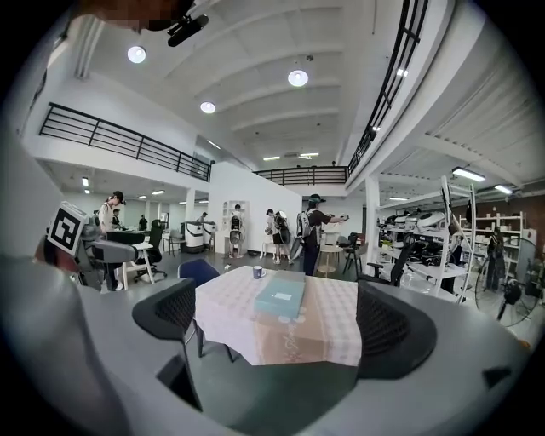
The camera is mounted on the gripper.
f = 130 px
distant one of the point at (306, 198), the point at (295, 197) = the point at (306, 198)
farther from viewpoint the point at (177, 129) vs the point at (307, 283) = the point at (177, 129)
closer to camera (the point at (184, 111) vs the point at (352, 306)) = the point at (352, 306)
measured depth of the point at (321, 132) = 5.9 meters
